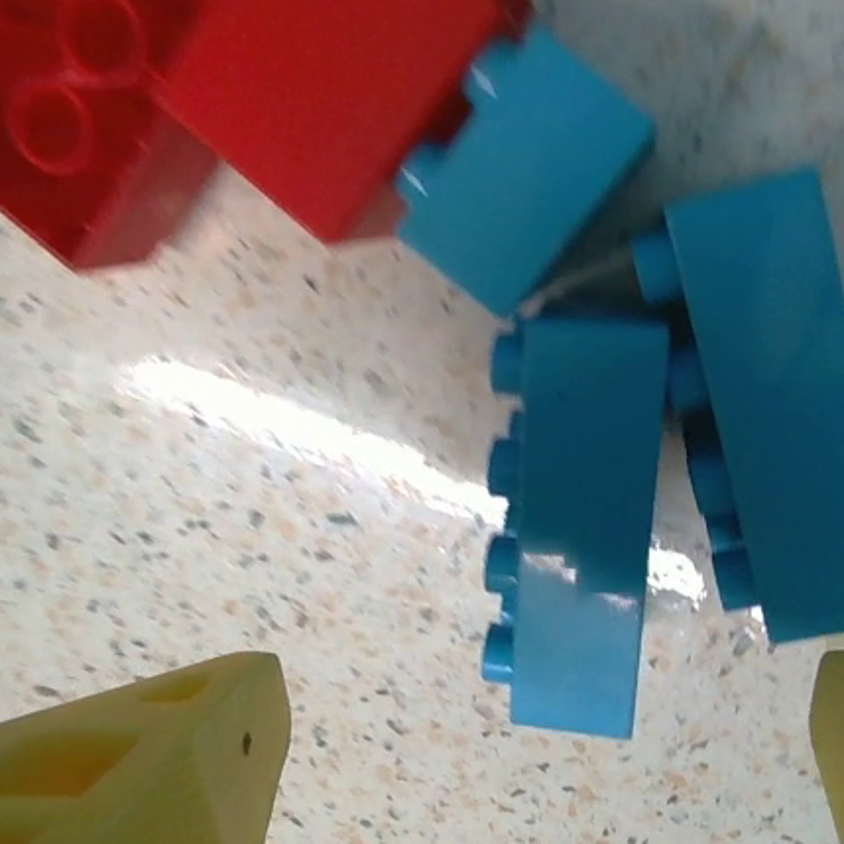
Query: If tape were laid horizontally from the left edge of the picture, which would it reach only using more tape, the shorter blue block at (500,199) or the blue brick at (783,465)?
Result: The blue brick
Query: Scanning the photo from top to bottom, do you reach the shorter blue block at (500,199) before the red block at (329,52)?
Result: No
Query: In the camera image, is it false that the red block at (329,52) isn't on the blue brick at (783,465)'s left?
Result: Yes
Query: If a finger tracing straight across the picture must touch the red block at (329,52) before the shorter blue block at (500,199), does it start from the left or right?
Result: Left
